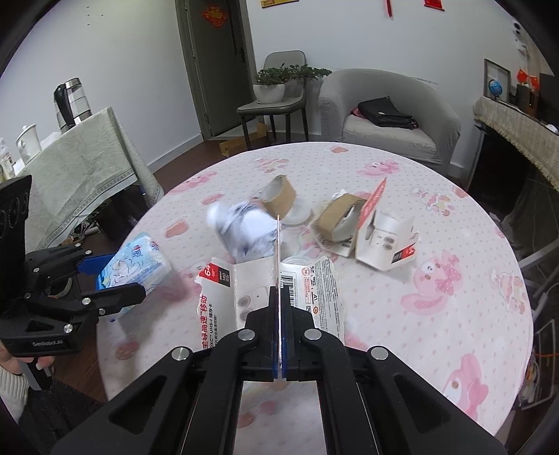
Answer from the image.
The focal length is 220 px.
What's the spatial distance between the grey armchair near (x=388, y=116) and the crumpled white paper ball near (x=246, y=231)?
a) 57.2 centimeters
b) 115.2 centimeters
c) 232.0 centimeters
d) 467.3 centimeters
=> b) 115.2 centimeters
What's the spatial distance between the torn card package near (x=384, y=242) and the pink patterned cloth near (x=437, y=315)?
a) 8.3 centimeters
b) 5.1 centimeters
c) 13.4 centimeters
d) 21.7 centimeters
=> a) 8.3 centimeters
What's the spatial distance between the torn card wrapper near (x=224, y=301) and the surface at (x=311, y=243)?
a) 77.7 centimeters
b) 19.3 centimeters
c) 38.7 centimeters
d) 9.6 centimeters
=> d) 9.6 centimeters
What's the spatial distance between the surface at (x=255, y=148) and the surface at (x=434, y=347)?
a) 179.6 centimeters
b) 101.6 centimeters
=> a) 179.6 centimeters
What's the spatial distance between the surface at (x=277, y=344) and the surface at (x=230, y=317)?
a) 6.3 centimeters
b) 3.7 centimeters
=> a) 6.3 centimeters
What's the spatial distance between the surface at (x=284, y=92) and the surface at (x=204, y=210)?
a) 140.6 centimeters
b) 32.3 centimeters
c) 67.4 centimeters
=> a) 140.6 centimeters
